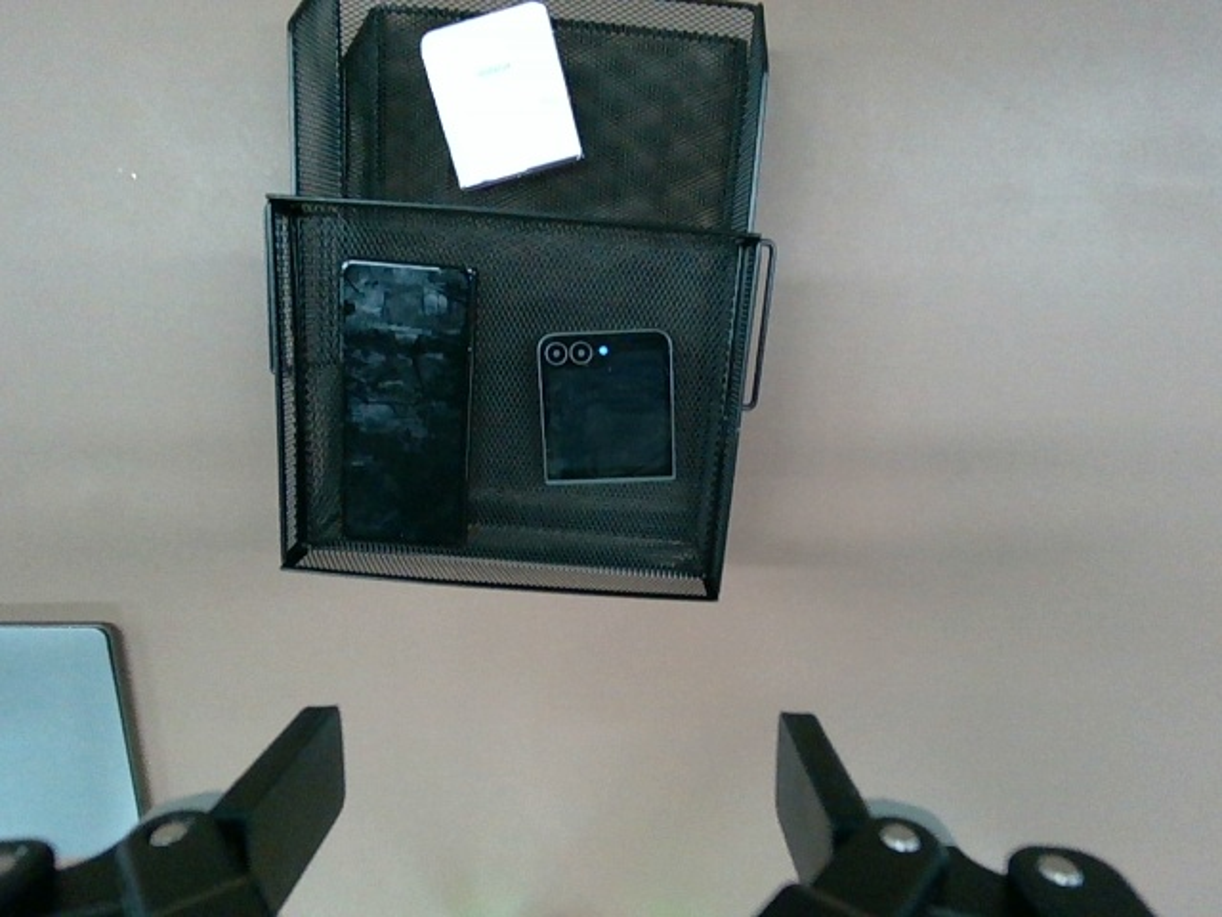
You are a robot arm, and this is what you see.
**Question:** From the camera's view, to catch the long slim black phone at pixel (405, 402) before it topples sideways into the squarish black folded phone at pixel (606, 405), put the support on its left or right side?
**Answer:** right

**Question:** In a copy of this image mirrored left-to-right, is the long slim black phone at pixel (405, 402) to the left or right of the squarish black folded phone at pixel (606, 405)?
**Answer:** right

